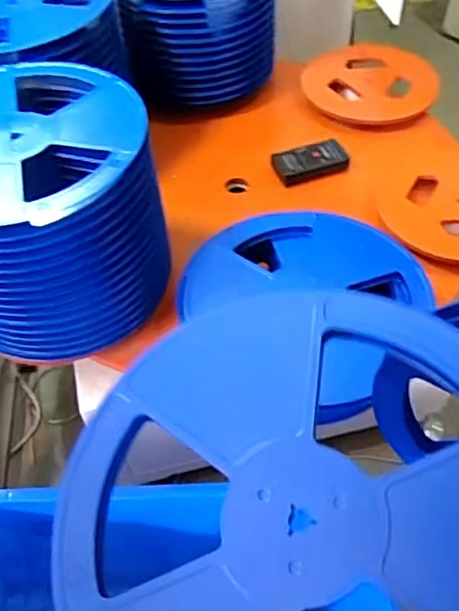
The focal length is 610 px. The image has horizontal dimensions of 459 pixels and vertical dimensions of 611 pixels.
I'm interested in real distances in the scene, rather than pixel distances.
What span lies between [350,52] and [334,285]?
715 mm

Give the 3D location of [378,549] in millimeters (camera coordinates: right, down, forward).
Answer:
(89, 145, 355)

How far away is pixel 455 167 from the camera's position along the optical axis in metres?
1.099

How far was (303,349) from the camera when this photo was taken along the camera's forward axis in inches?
16.86

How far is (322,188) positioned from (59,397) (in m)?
0.786

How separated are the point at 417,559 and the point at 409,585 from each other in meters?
0.016

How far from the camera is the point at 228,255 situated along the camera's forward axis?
855 millimetres

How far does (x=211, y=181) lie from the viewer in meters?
1.150

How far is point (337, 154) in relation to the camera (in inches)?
45.09

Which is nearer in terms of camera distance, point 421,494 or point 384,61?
point 421,494

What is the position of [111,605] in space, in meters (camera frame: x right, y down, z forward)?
(-0.074, 0.187, 0.368)

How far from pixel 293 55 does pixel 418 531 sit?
5.262 ft

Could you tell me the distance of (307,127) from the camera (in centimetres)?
120.4

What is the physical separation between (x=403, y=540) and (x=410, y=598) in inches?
1.28

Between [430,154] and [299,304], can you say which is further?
[430,154]

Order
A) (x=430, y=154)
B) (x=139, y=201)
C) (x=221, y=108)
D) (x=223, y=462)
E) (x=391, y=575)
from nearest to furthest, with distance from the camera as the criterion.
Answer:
(x=391, y=575) → (x=223, y=462) → (x=139, y=201) → (x=430, y=154) → (x=221, y=108)

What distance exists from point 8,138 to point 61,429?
79.2 cm

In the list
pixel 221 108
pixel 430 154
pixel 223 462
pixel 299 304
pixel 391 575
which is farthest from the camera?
pixel 221 108

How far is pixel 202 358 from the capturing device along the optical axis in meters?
0.439

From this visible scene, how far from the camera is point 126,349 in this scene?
35.13 inches

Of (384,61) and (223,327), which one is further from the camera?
(384,61)

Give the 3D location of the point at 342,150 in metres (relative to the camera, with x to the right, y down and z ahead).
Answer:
(0.207, -0.283, 1.153)

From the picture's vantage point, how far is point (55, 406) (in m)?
1.427
